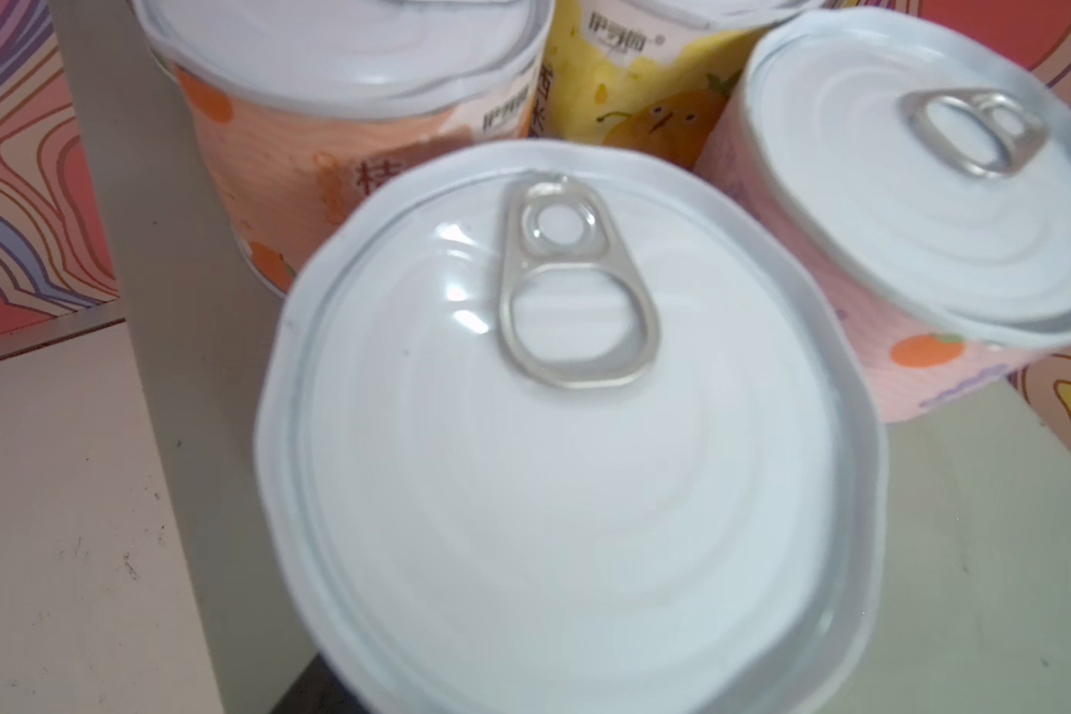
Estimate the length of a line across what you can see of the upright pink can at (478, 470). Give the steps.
Physical size ≈ 7.4 cm
Edge pixels: (254, 461), (885, 487)
Apparent size = √((885 - 254)² + (487 - 461)²) = 632 px
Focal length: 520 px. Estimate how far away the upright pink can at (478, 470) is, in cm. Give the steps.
Distance = focal length · physical size / apparent size = 520 · 7.4 / 632 = 6.1 cm
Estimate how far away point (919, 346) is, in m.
0.084
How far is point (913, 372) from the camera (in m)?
0.090
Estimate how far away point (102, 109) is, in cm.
14.7
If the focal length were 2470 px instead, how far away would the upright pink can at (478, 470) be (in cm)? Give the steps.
Distance = focal length · physical size / apparent size = 2470 · 7.4 / 632 = 28.9 cm
